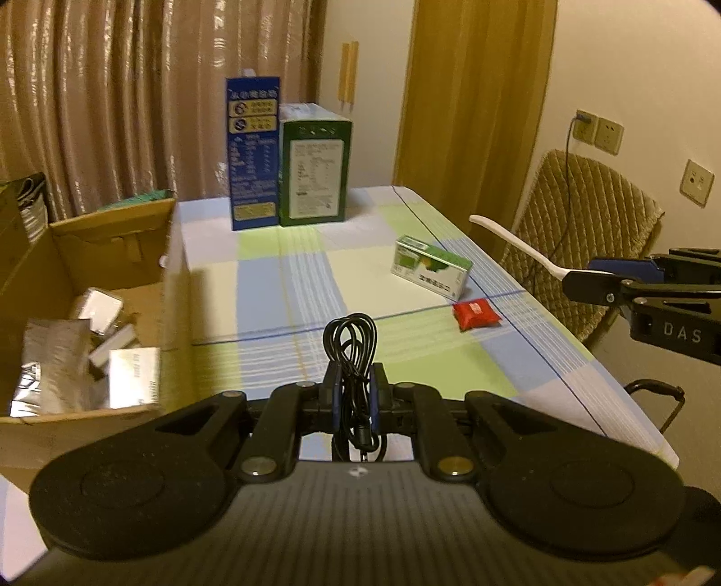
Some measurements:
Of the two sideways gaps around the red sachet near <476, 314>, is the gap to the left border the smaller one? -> no
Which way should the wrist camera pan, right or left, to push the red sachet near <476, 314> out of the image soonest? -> left
